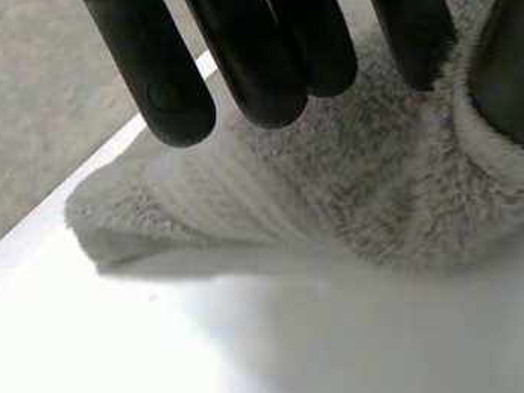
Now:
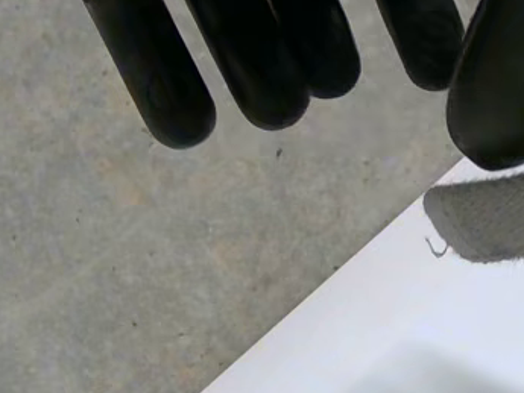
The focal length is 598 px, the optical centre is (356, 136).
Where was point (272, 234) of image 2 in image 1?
out of view
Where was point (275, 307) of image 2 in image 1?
out of view
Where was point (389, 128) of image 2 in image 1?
[90, 68]
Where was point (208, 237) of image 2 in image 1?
out of view
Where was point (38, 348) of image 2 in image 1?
out of view
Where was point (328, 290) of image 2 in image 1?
[38, 212]
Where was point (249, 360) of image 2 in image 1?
out of view
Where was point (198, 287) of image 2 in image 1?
out of view
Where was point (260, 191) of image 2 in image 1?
out of view
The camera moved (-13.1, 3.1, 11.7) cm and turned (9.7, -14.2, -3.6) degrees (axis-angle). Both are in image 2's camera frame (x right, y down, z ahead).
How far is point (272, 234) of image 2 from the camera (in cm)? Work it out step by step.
Same point in image 1: out of view, so can't triangulate
Depth by eye ≈ 45.1 cm
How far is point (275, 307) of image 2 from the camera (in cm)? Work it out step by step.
Same point in image 1: out of view, so can't triangulate
Depth by eye ≈ 44.6 cm
